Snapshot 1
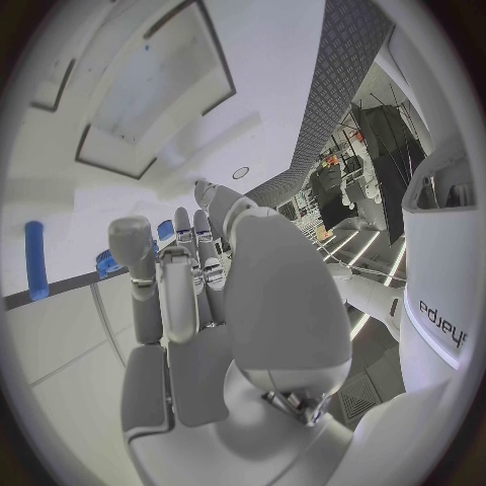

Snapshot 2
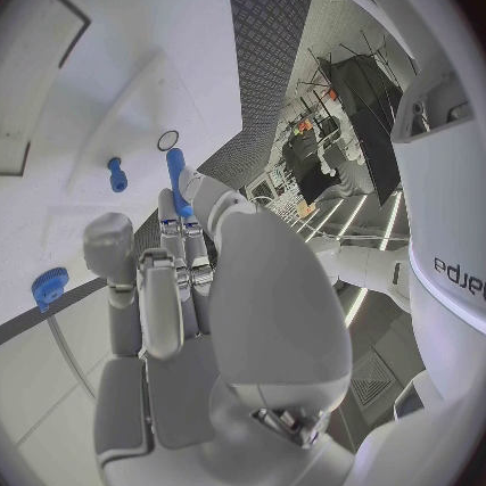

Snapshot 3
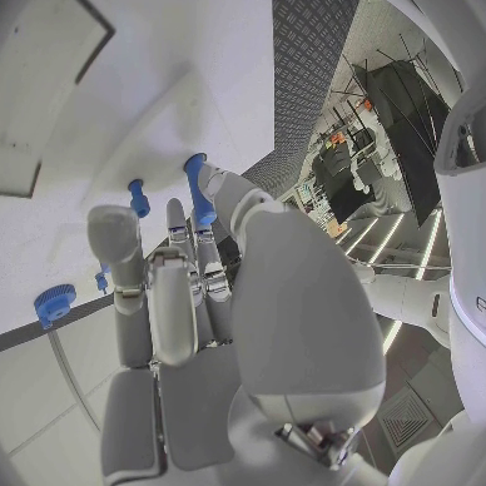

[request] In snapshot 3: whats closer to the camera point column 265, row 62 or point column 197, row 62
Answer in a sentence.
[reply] Of point column 265, row 62 and point column 197, row 62, the one in front from the camera's view is point column 197, row 62.
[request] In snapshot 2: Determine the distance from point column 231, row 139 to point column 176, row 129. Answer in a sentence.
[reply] Point column 231, row 139 and point column 176, row 129 sit about 11.9 cm from each other.
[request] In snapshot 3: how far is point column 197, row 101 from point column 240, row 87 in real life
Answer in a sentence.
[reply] The segment joining point column 240, row 87 and point column 197, row 101 has a length of 3.1 cm.
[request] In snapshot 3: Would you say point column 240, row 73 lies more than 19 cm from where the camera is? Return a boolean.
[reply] False
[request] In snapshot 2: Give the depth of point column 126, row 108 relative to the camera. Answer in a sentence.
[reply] From where the picture was taken, point column 126, row 108 is about 6.3 cm away.
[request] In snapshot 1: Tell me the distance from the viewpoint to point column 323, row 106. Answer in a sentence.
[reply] In camera coordinates, point column 323, row 106 has a depth of 9.9 cm.
